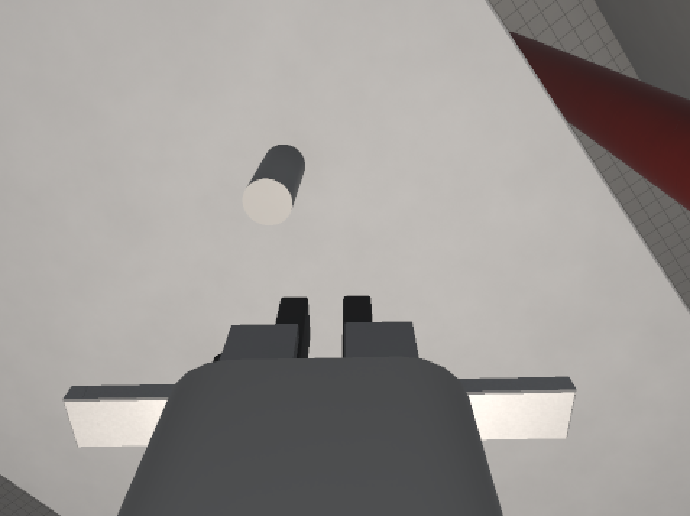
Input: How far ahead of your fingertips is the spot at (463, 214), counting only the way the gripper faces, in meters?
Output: 0.292m
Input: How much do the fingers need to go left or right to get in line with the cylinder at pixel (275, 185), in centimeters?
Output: left: 4.4cm
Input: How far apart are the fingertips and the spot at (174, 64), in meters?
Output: 0.329m
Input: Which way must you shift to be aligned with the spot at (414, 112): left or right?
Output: right
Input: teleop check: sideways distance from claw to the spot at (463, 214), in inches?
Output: right: 4.3in
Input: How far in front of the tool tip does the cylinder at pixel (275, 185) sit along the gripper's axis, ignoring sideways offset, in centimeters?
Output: 20.9cm
